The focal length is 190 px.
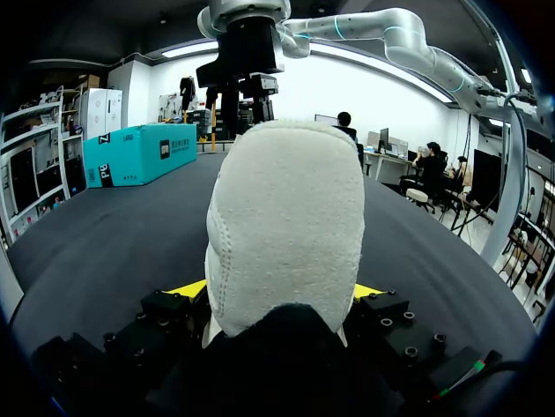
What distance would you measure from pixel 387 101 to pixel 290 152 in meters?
4.089

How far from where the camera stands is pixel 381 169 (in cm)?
320.0

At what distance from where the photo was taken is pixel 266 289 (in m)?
0.060

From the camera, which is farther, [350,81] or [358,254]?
[350,81]

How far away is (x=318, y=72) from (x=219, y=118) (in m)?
1.918

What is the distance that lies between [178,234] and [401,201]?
1.524 feet

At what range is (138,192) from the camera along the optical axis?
335 millimetres

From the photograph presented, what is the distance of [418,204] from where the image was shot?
7.870 feet

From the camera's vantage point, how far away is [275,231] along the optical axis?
0.060 m

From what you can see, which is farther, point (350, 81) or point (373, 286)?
point (350, 81)

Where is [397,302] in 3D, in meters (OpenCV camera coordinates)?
(0.052, 0.040, 0.060)

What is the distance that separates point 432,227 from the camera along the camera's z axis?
0.262 metres

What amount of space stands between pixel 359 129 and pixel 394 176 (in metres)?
1.232

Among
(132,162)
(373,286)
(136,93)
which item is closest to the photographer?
(373,286)

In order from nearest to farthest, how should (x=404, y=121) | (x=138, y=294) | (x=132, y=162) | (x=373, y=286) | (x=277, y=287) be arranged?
(x=277, y=287)
(x=138, y=294)
(x=373, y=286)
(x=132, y=162)
(x=404, y=121)

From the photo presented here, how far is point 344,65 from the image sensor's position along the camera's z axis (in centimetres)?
253.7

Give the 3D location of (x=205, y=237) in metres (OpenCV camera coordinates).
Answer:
(-0.085, 0.034, 0.208)

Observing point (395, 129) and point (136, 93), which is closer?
point (136, 93)

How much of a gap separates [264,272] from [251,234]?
0.045 feet

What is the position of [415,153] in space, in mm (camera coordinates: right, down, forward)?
(2637, -1057, 2734)

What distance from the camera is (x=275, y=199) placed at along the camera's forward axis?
60 millimetres

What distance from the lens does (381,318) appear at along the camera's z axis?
0.057 m

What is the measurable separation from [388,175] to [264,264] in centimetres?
399.9
